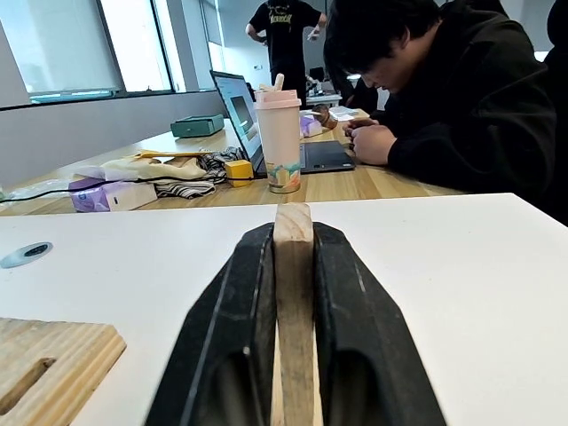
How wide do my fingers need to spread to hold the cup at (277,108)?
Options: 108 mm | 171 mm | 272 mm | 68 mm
68 mm
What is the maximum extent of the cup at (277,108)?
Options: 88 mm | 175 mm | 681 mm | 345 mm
175 mm
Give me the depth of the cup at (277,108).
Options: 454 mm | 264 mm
454 mm
